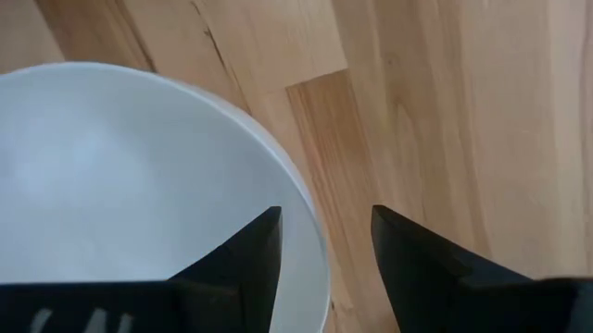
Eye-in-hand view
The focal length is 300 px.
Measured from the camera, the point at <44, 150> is 14.7 centimetres away.
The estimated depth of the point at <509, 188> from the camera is 15.6 centimetres.
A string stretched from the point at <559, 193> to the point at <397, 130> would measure 9.3 centimetres.
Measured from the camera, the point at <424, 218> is 16.5 centimetres away.
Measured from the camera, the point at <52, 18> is 14.4 centimetres away.
